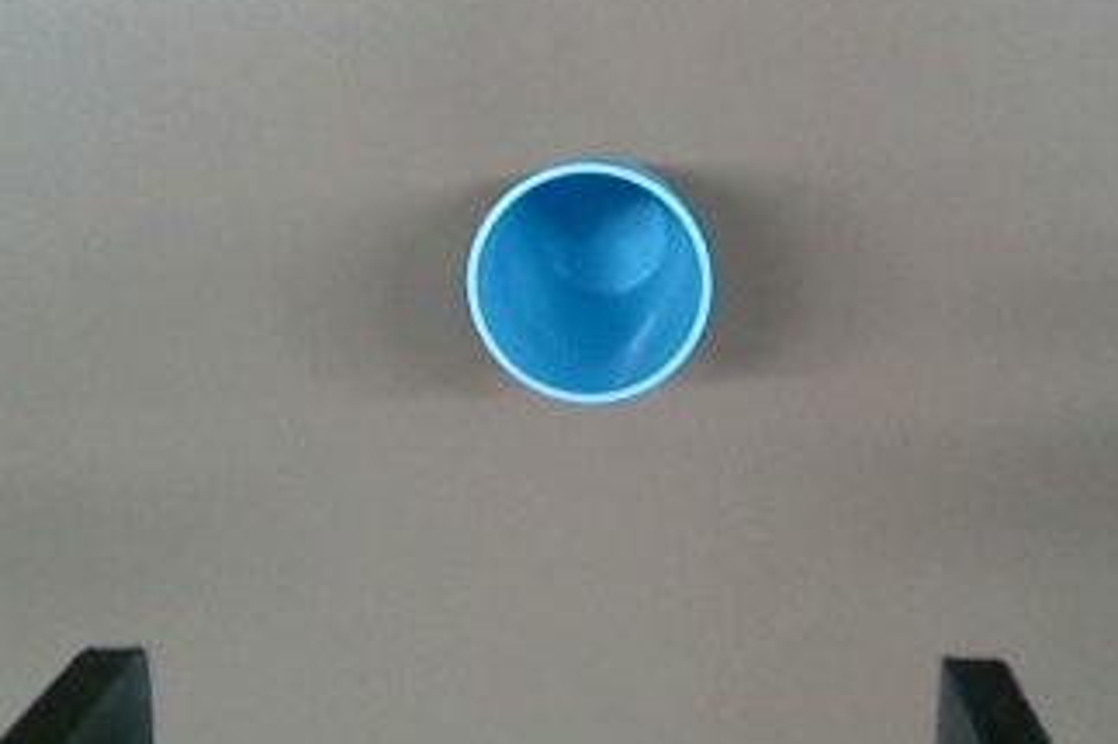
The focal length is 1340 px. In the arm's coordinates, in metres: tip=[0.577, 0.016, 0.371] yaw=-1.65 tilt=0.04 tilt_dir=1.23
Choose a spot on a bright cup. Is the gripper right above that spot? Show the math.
Bright cup: pixel (593, 285)
Spot straight below the gripper: (646, 253)
Offset right in the image ~ -0.021 m
Offset up in the image ~ -0.013 m
Image right, in the arm's axes = (cos(yaw), sin(yaw)) = (cos(-1.65), sin(-1.65)) = (-0.079, -0.997)
Image up, in the arm's axes = (-sin(yaw), cos(yaw)) = (0.997, -0.079)
Move = offset right * image right + offset up * image up = -0.021 * (-0.079, -0.997) + (-0.013) * (0.997, -0.079) = (-0.011, 0.022) m
Target = tip + move = (0.577, 0.016) + (-0.011, 0.022) = (0.566, 0.038) m
Distance to move = sqrt((-0.011)**2 + 0.022**2) = 0.025 m
Lined up (within 0.02 m)? 0.025 >= 0.02, so no
